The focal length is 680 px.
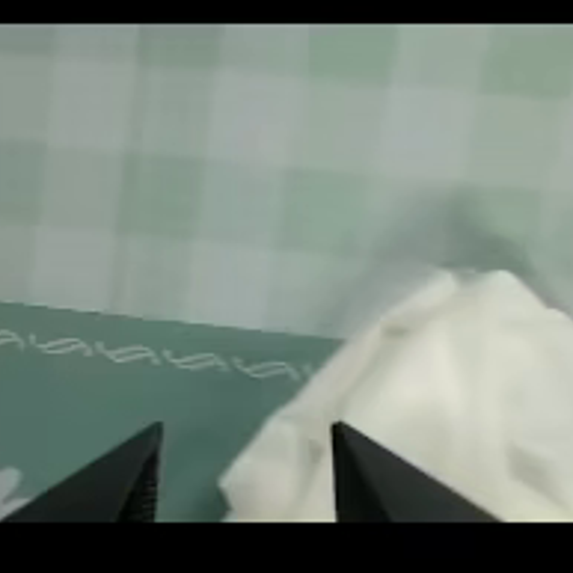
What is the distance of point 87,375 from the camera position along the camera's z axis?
0.358 metres

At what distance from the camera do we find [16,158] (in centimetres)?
34.5

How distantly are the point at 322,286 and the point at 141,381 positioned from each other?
0.109 m

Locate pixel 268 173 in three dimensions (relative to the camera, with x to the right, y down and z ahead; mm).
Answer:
(-9, -56, 342)

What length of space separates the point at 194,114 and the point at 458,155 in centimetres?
13.0

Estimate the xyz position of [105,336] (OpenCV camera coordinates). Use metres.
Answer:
(-0.096, 0.027, 0.357)

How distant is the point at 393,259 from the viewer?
0.348 m

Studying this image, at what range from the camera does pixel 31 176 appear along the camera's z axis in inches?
13.62

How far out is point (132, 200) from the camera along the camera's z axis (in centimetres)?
34.6

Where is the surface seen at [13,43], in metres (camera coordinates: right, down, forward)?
(-0.135, -0.121, 0.334)

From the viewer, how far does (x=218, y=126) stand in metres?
0.339

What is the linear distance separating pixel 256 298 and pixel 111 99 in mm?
124

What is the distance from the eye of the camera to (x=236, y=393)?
358 millimetres

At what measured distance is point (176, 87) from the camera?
0.335 m

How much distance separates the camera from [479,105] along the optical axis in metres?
0.332

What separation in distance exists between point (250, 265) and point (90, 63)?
0.127 metres

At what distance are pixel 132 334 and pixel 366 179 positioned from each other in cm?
14.5

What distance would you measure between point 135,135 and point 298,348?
0.137 m
